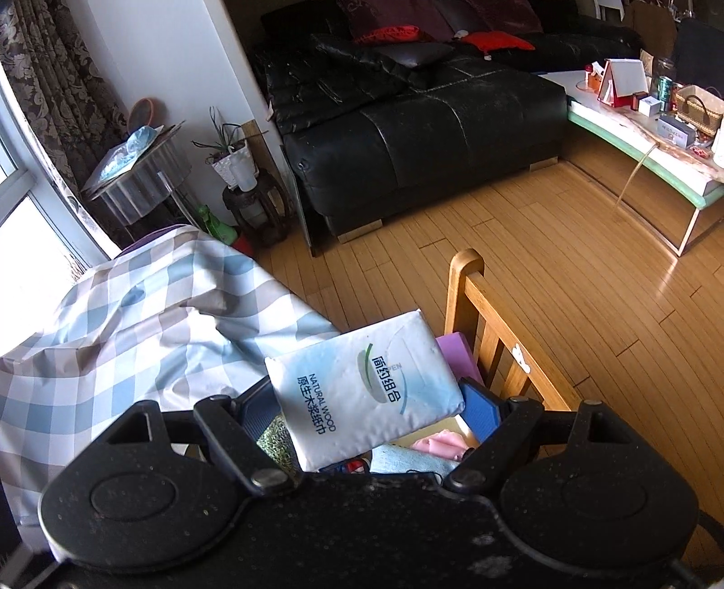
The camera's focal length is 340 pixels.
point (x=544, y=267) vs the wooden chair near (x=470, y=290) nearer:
wooden chair near (x=470, y=290)
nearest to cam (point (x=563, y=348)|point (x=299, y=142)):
point (x=563, y=348)
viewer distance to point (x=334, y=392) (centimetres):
11.6
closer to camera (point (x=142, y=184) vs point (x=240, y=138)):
point (x=142, y=184)
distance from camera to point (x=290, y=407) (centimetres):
11.2
